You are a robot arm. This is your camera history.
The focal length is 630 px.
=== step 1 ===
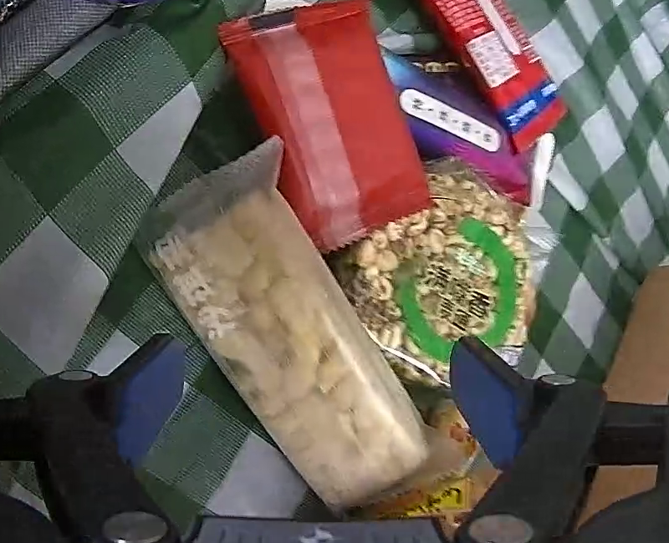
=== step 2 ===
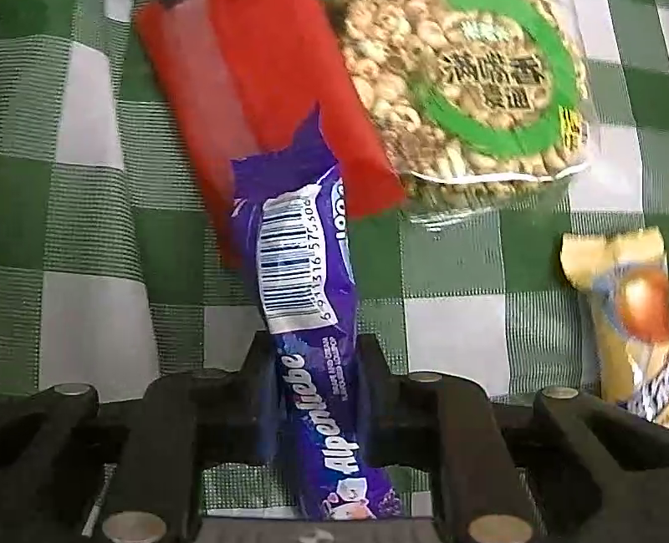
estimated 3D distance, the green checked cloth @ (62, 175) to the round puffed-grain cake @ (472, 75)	11.4 centimetres
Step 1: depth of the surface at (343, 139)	20.2 centimetres
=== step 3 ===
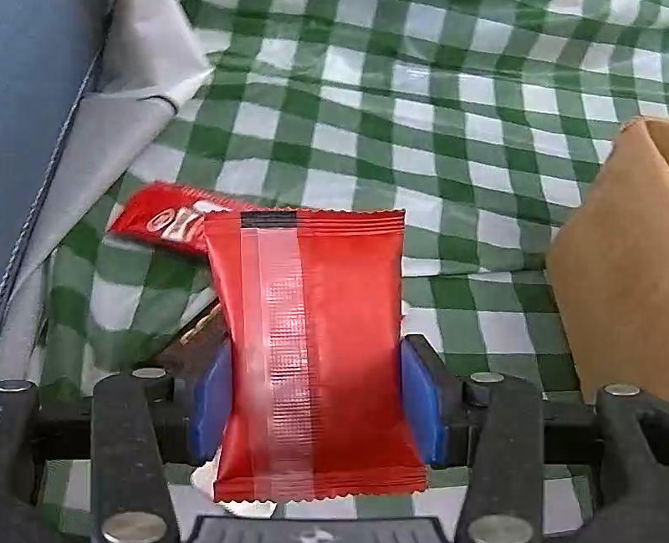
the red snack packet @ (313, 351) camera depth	15.3 centimetres
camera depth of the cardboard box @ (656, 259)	29.6 centimetres
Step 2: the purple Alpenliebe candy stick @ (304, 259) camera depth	12.8 centimetres
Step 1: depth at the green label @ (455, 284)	23.1 centimetres
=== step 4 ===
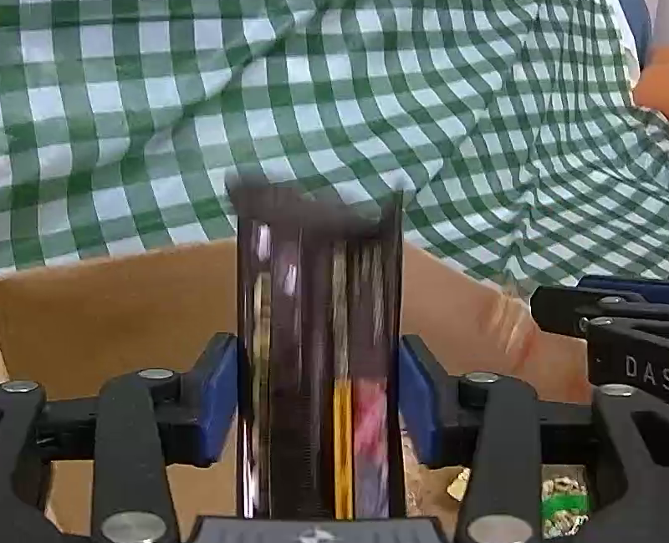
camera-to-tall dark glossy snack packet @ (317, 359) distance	13.0 centimetres
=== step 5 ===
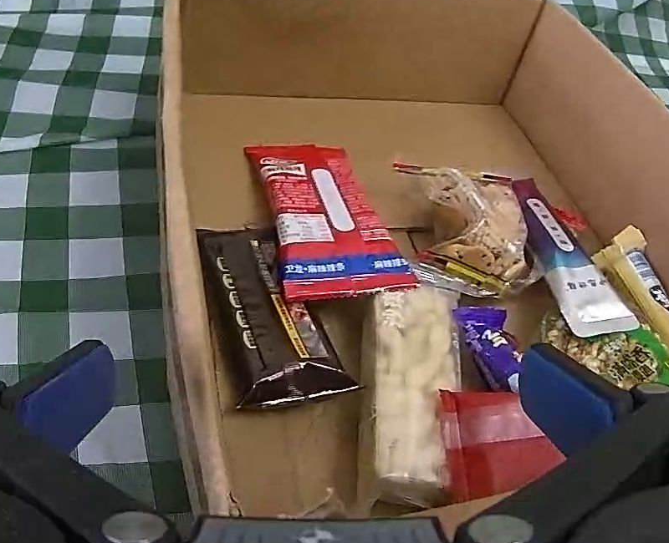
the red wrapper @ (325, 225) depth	32.2 centimetres
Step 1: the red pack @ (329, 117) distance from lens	19.9 centimetres
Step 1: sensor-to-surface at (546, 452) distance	7.7 centimetres
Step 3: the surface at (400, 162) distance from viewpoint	46.2 centimetres
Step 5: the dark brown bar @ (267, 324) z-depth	28.0 centimetres
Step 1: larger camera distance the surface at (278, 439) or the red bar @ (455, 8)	the red bar @ (455, 8)
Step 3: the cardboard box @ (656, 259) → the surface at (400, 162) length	21.8 centimetres
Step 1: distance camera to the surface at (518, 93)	27.2 centimetres
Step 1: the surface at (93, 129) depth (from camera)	16.0 centimetres
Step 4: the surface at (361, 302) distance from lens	13.4 centimetres
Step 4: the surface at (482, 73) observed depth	84.8 centimetres
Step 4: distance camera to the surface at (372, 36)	75.7 centimetres
